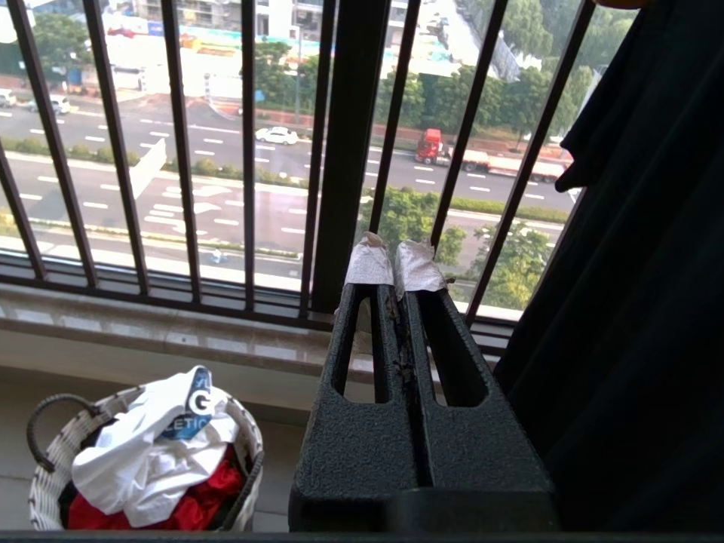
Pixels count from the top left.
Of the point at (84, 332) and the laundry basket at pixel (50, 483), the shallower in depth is the laundry basket at pixel (50, 483).
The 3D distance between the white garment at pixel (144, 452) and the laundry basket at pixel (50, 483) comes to 22.8 centimeters.
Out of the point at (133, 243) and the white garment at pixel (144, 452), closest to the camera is the white garment at pixel (144, 452).
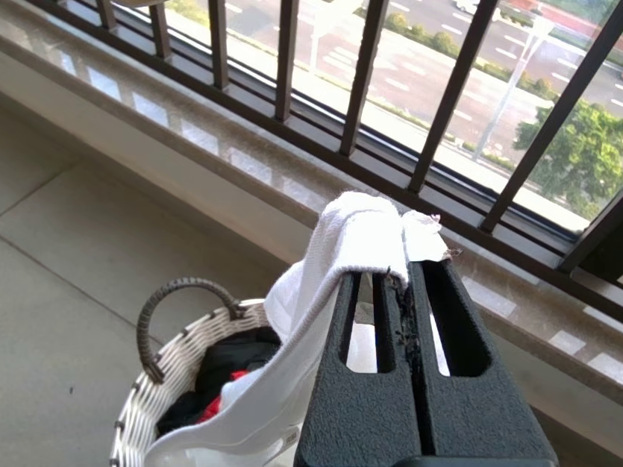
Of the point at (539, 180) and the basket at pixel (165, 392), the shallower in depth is the basket at pixel (165, 392).
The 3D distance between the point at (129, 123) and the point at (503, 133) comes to 64.9 centimeters.
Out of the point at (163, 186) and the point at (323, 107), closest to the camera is the point at (323, 107).
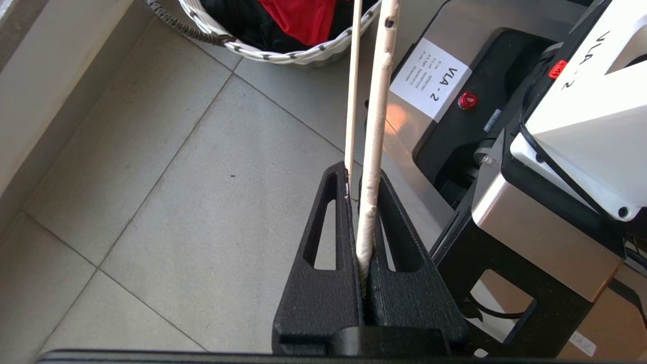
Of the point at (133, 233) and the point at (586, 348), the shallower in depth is the point at (586, 348).
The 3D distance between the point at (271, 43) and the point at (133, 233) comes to 60.3 centimeters.
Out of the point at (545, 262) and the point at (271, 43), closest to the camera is the point at (545, 262).
